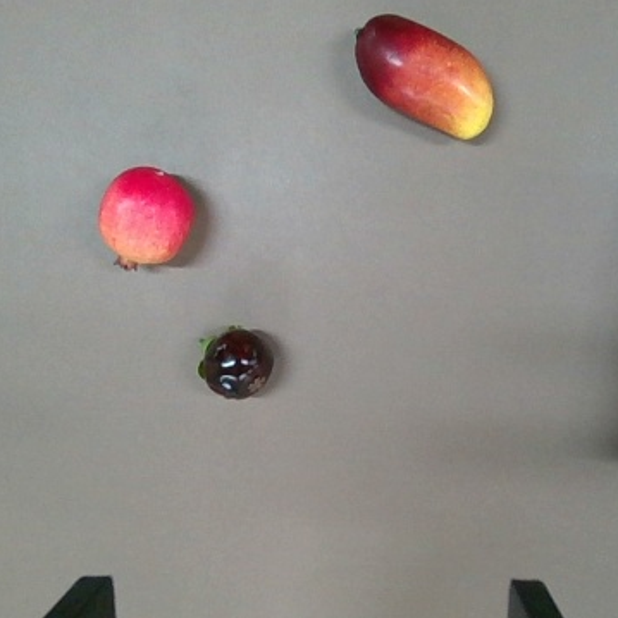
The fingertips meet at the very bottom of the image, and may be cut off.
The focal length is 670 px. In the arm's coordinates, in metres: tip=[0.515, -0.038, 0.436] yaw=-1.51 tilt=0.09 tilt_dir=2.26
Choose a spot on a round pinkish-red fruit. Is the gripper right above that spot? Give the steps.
Round pinkish-red fruit: at (147, 209)
Spot straight below the gripper: (378, 361)
Error right in the picture ≈ -0.177 m
Error up in the picture ≈ 0.133 m
Picture right, in the arm's axes = (cos(yaw), sin(yaw)) = (cos(-1.51), sin(-1.51)) = (0.061, -0.998)
Picture up, in the arm's axes = (-sin(yaw), cos(yaw)) = (0.998, 0.061)
Move = error right · picture right + error up · picture up = -0.177 · (0.061, -0.998) + 0.133 · (0.998, 0.061) = (0.122, 0.185) m
Goal = tip + move = (0.515, -0.038) + (0.122, 0.185) = (0.637, 0.147) m
Distance to move = √(0.122² + 0.185²) = 0.222 m
Lined up (within 0.02 m)? 0.222 ≥ 0.02, so no
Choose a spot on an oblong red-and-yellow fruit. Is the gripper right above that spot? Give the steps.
Oblong red-and-yellow fruit: at (410, 66)
Spot straight below the gripper: (378, 361)
Error right in the picture ≈ 0.030 m
Error up in the picture ≈ 0.234 m
Picture right, in the arm's axes = (cos(yaw), sin(yaw)) = (cos(-1.51), sin(-1.51)) = (0.061, -0.998)
Picture up, in the arm's axes = (-sin(yaw), cos(yaw)) = (0.998, 0.061)
Move = error right · picture right + error up · picture up = 0.030 · (0.061, -0.998) + 0.234 · (0.998, 0.061) = (0.235, -0.016) m
Goal = tip + move = (0.515, -0.038) + (0.235, -0.016) = (0.750, -0.054) m
Distance to move = √(0.235² + (-0.016)²) = 0.236 m
Lined up (within 0.02 m)? 0.236 ≥ 0.02, so no
